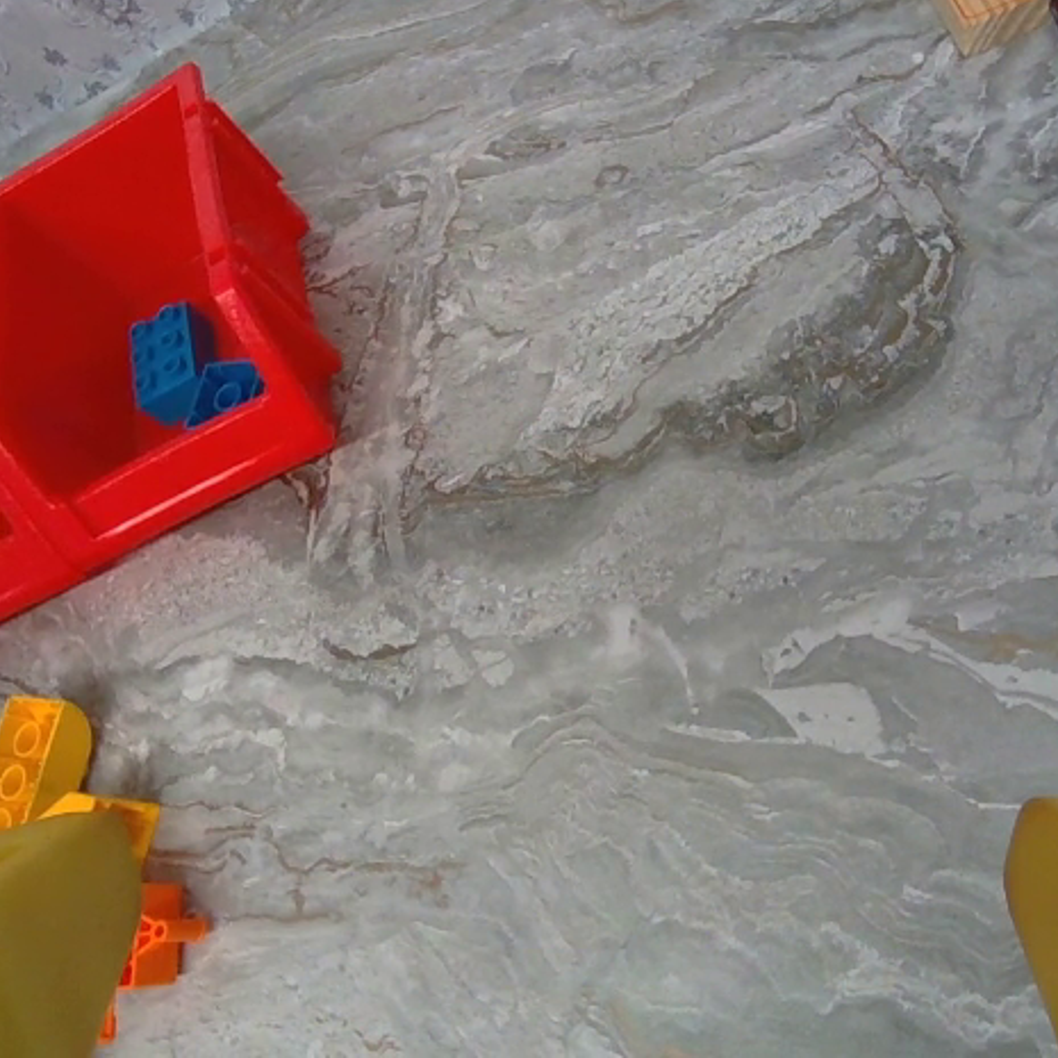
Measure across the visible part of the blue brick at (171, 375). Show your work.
Actual size ≈ 5.4 cm
Endpoints: (171, 306), (171, 424)
Size in pixels = 424 - 306 = 118 px
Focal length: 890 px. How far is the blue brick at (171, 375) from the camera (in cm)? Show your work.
Depth = focal length · actual size / size in pixels = 890 · 5.4 / 118 = 40.7 cm
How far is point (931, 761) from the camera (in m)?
0.243
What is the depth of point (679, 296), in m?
0.333
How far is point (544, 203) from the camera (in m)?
0.376
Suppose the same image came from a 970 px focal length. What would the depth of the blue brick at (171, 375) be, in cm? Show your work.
Depth = focal length · actual size / size in pixels = 970 · 5.4 / 118 = 44.4 cm
